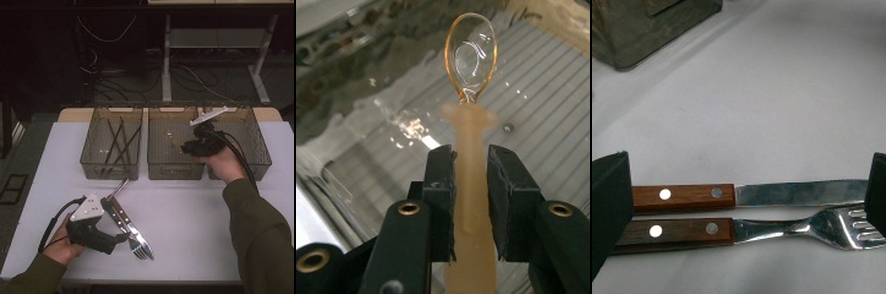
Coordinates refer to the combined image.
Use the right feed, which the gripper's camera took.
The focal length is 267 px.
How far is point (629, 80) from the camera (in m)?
0.213
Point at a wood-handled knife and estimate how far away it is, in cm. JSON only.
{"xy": [742, 196], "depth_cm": 14.6}
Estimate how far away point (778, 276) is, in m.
0.126
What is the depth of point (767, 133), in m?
0.184
